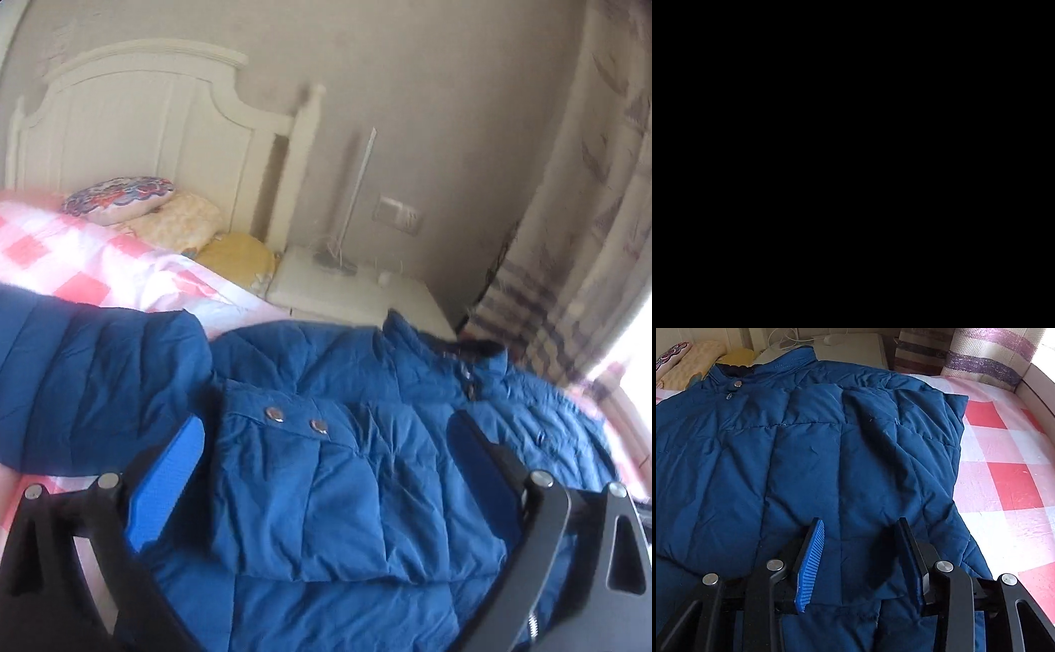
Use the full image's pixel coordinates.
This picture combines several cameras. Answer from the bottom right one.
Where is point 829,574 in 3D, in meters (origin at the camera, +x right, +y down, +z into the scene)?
(-0.014, 0.045, 0.111)

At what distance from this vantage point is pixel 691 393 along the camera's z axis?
244 mm

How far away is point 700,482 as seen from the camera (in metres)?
0.137

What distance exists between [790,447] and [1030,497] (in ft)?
0.713

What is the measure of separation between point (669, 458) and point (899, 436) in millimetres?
208

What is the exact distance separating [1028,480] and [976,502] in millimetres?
76

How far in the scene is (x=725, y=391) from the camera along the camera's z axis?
23.6 cm

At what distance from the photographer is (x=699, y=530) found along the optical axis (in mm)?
123

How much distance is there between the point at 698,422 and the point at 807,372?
14.3 cm

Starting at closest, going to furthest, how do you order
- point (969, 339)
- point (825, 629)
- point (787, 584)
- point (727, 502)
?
point (787, 584) → point (825, 629) → point (727, 502) → point (969, 339)

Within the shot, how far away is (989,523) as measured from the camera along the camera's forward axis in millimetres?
154

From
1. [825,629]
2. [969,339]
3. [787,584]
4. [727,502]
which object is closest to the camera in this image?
[787,584]

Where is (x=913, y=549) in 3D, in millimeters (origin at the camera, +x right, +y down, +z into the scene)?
(24, 25, 87)

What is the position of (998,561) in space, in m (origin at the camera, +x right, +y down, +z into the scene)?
(0.108, 0.057, 0.136)

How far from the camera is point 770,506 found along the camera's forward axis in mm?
129

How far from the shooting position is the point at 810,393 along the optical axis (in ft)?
0.588

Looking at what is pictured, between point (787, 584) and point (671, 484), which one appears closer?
point (787, 584)

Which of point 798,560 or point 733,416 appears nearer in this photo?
point 798,560

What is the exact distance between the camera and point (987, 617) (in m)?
0.061

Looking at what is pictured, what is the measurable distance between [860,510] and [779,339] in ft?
3.320

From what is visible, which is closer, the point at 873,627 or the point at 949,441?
the point at 873,627

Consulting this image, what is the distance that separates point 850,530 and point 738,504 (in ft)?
0.244

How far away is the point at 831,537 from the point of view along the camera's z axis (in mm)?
121
